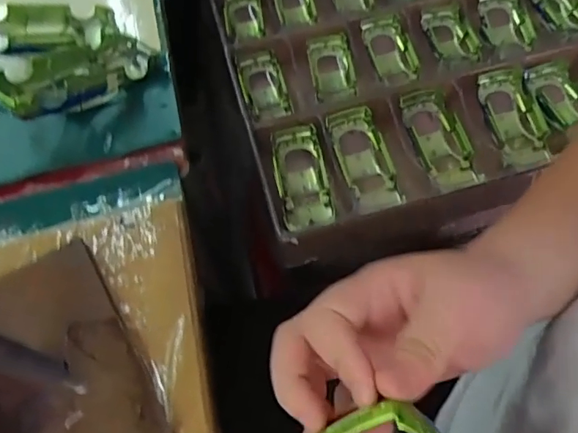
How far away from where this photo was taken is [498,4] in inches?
24.98

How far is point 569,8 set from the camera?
0.633 m

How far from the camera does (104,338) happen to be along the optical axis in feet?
0.962

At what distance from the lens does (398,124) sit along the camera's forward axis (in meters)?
0.528

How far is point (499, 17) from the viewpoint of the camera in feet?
2.087

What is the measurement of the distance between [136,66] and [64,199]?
151 mm

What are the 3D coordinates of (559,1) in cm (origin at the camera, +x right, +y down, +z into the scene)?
(38.1, -30.3, 65.1)

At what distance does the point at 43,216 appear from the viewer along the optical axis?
361 millimetres

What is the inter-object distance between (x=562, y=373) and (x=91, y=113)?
0.397m

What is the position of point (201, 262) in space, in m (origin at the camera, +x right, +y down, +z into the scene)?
(-0.196, 0.101, 1.083)

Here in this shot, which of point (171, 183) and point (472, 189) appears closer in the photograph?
point (171, 183)

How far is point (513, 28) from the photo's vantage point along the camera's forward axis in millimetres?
625

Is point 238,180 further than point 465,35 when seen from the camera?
Yes

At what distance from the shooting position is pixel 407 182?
0.530 meters

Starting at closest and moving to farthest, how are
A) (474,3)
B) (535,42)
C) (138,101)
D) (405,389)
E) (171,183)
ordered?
(405,389)
(171,183)
(138,101)
(535,42)
(474,3)

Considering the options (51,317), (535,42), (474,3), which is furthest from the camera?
(474,3)

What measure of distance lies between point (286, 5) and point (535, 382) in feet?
2.128

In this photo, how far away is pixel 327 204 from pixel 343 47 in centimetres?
24.4

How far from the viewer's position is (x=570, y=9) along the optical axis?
2.077 ft

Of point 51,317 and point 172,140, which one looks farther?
point 172,140

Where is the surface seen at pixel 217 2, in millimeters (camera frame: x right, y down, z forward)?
(-101, -306, 675)

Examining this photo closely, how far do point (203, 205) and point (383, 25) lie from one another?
0.589 metres

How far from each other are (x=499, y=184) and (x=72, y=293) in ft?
1.268
